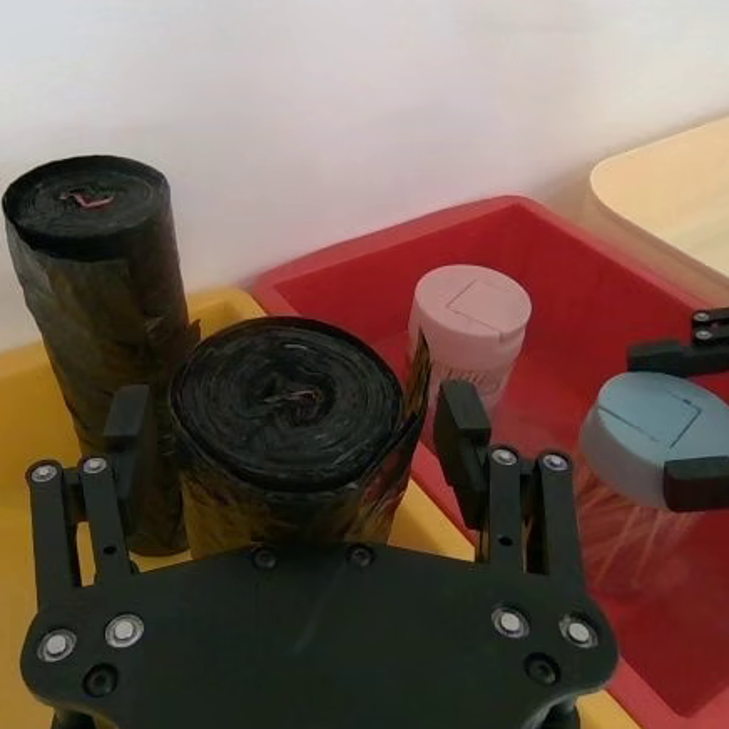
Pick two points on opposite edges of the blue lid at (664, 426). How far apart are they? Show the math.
Real span: about 5.1 cm
Edge pixels: (593, 470), (714, 396)
Apparent span = sqrt((714 - 593)^2 + (470 - 396)^2) = 142 px
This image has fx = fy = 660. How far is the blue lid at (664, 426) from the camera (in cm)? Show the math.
Distance from the camera = focal length * real span / apparent span = 660 * 5.1 / 142 = 23.7 cm
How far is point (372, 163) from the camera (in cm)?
32.0
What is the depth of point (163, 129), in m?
0.252
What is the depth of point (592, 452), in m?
0.242
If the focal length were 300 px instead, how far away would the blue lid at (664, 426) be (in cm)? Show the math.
Distance from the camera = focal length * real span / apparent span = 300 * 5.1 / 142 = 10.8 cm
